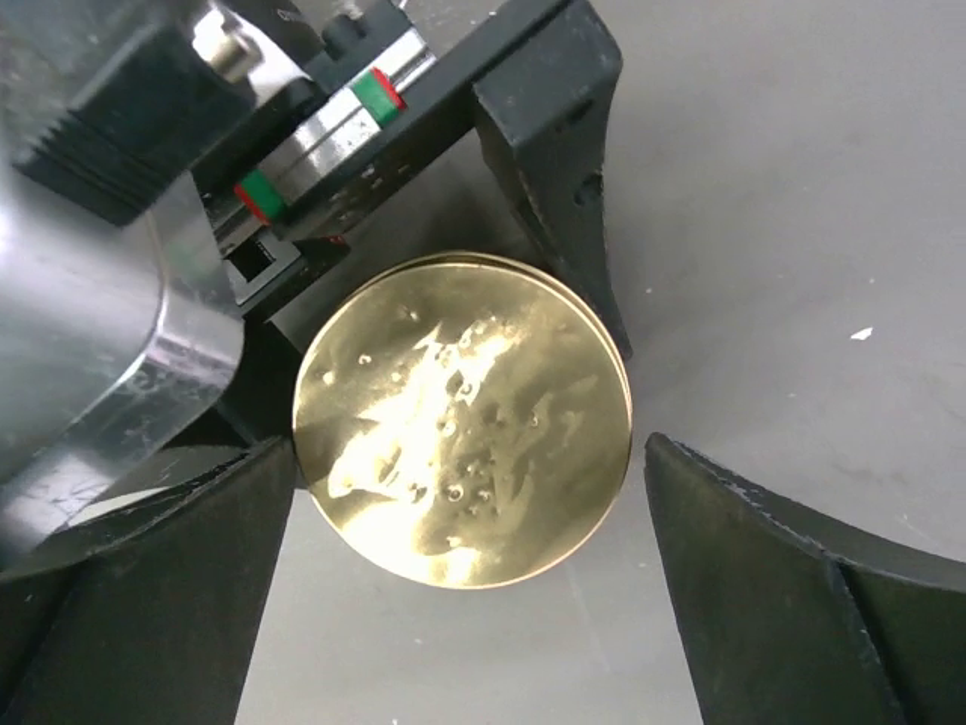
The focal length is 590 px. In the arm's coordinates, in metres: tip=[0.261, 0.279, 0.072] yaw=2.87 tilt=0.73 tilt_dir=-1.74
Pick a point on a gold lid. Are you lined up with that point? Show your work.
Gold lid: at (461, 426)
Going straight down, the gripper lands at: (468, 447)
Gap right in the picture ≈ 0.000 m
Gap up in the picture ≈ 0.007 m
Picture right, in the arm's axes = (cos(yaw), sin(yaw)) = (cos(2.87), sin(2.87)) = (-0.963, 0.268)
Picture up, in the arm's axes = (-sin(yaw), cos(yaw)) = (-0.268, -0.963)
Move = gap right × picture right + gap up × picture up = 0.000 × (-0.963, 0.268) + 0.007 × (-0.268, -0.963) = (-0.002, -0.007) m
Goal = tip + move = (0.261, 0.279) + (-0.002, -0.007) = (0.259, 0.272) m
Length of the move = √((-0.002)² + (-0.007)²) = 0.007 m
Lined up (within 0.02 m)? 0.007 < 0.02, so yes
